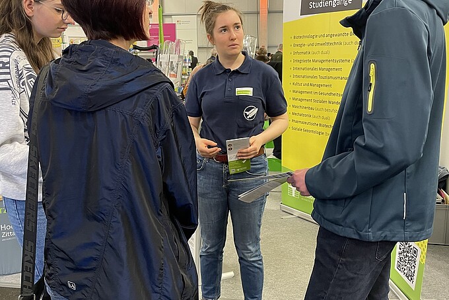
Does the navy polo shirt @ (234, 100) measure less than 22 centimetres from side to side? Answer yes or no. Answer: no
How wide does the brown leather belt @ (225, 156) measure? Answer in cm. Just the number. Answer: 3.1
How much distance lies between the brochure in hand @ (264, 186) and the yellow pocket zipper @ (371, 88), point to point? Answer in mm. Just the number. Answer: 541
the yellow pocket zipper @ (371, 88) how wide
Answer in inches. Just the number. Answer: 0.7
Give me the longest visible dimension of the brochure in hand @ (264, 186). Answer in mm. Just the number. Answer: 201
